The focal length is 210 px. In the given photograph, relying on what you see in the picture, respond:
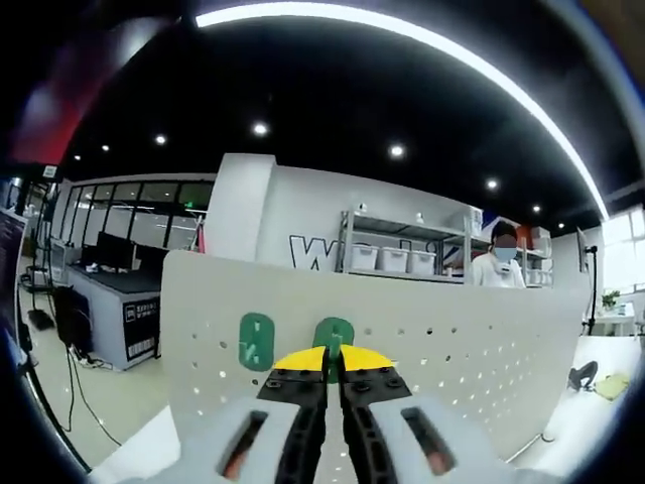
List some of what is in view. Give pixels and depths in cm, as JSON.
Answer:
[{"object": "perforated mounting plate", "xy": [454, 343], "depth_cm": 14.4}]

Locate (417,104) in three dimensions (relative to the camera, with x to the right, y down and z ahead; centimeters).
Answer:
(96.9, -153.2, 176.3)

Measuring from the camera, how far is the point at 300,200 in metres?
2.686

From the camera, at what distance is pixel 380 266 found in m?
2.106

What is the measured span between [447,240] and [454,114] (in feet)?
5.442

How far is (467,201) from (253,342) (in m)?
4.046

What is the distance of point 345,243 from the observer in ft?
6.521

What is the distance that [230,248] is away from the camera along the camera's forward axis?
2.213 m

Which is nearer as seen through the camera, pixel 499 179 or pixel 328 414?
pixel 328 414

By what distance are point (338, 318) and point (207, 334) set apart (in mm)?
98

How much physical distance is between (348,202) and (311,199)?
47.7 centimetres

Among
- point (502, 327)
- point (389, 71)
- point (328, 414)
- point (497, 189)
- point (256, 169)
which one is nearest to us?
point (328, 414)

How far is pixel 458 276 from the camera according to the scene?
2.323m

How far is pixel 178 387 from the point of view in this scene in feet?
0.389

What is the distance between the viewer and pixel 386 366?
0.258 feet

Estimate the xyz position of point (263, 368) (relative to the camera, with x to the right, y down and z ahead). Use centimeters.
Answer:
(-4.6, 8.7, 13.0)

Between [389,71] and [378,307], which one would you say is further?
[389,71]

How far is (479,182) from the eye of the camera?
9.022 feet
